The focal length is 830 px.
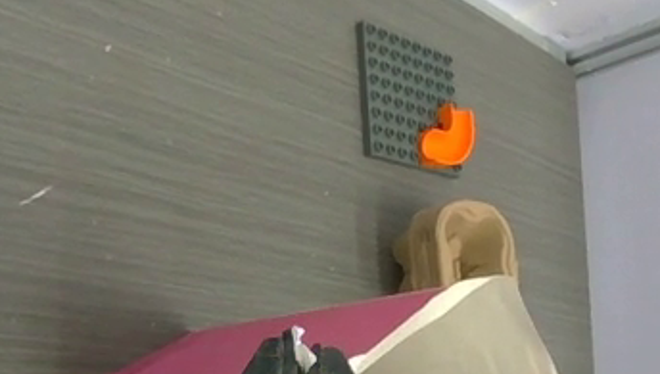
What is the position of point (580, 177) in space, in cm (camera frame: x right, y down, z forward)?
(30.3, -1.0, 101.9)

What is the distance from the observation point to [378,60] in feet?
2.56

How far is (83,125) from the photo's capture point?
55.2cm

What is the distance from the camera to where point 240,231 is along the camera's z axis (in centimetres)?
62.5

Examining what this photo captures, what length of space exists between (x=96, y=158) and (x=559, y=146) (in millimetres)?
613

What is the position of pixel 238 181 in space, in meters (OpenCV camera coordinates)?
(-0.070, -0.004, 0.635)

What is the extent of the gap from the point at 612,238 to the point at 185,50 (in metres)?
0.60

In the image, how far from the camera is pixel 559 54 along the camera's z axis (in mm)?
1053

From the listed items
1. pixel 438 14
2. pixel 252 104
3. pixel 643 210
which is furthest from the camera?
pixel 643 210

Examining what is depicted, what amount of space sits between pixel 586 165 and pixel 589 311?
19.0 centimetres

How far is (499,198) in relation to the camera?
881 mm

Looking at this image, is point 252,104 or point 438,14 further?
point 438,14

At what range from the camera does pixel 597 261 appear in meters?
1.00

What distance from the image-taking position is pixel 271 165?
2.171ft

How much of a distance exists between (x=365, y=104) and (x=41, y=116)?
0.31m

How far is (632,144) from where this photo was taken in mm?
1018

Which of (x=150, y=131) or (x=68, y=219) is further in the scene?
(x=150, y=131)

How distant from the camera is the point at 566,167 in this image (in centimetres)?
99.7

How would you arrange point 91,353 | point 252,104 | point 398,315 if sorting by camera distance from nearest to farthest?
point 398,315
point 91,353
point 252,104

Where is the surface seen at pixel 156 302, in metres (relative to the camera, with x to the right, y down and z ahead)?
(-0.119, 0.079, 0.558)

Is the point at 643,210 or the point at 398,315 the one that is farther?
the point at 643,210

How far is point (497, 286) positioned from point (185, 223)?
0.907 ft

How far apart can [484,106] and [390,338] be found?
60.1 centimetres
